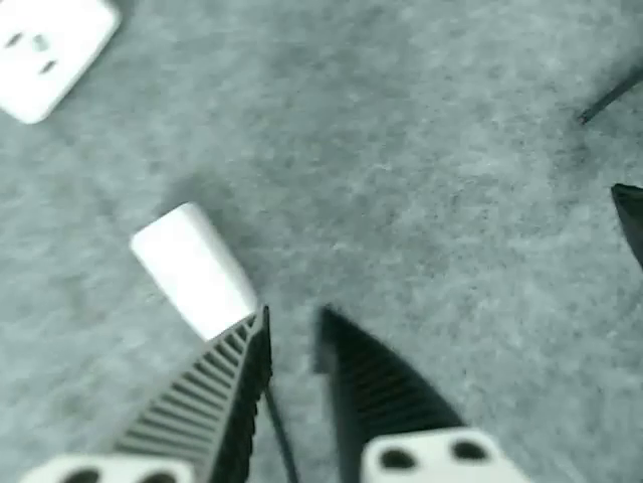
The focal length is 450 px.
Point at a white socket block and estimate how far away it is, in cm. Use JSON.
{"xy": [179, 249], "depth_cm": 16.2}
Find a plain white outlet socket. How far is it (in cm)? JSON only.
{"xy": [52, 39], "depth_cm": 15.1}
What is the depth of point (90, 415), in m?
0.180
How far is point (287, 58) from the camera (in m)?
0.176
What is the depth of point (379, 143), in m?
0.180
